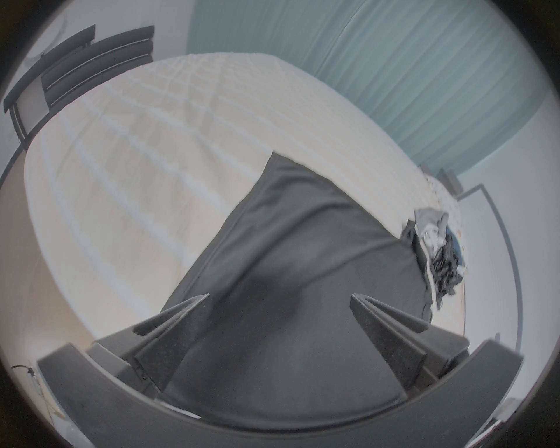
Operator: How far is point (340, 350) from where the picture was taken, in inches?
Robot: About 6.6 in from the camera.
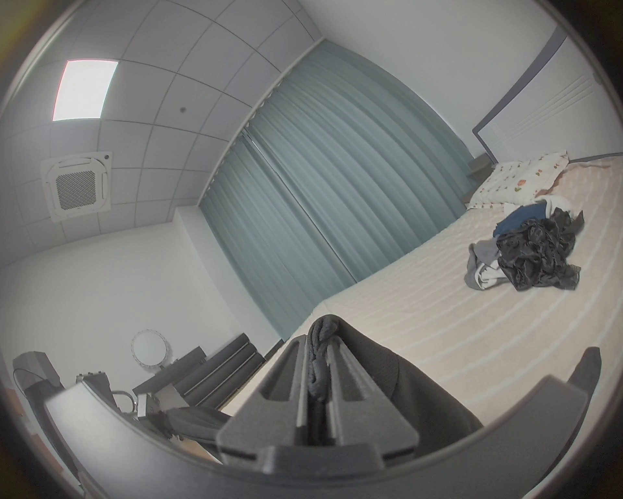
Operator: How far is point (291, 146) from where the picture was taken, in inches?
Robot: About 69.9 in from the camera.
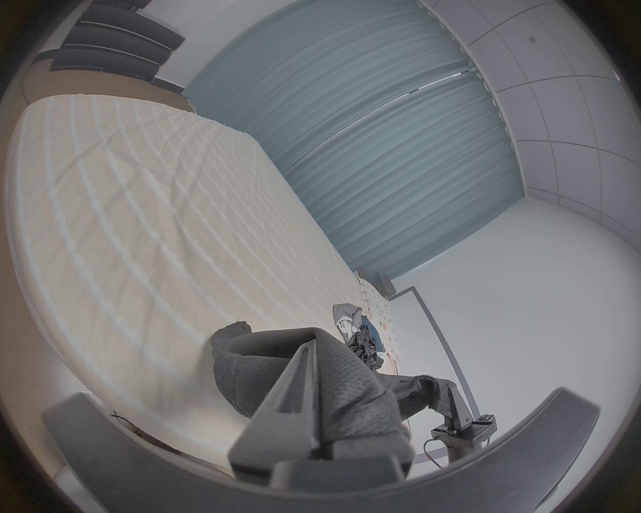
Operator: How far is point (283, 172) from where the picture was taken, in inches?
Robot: About 62.3 in from the camera.
